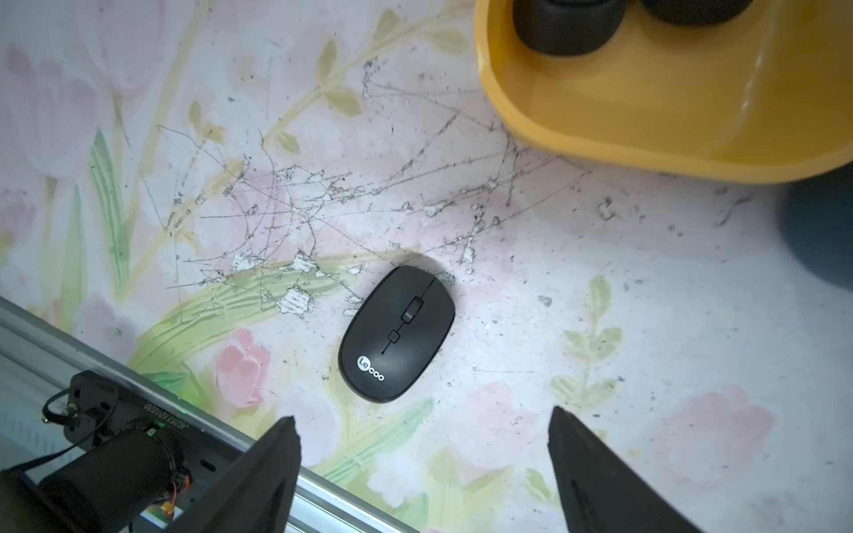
Prompt: Which direction in the image should the yellow plastic bin at (730, 101) move to be in line with the gripper? Say right or left.
Response: left

Prompt: one word, left or right: which side of the black mouse is the yellow plastic bin at (730, 101) on in the picture?
Response: right

Prompt: Up or down in the image: which way must the yellow plastic bin at (730, 101) move to reach the black mouse?
Response: down

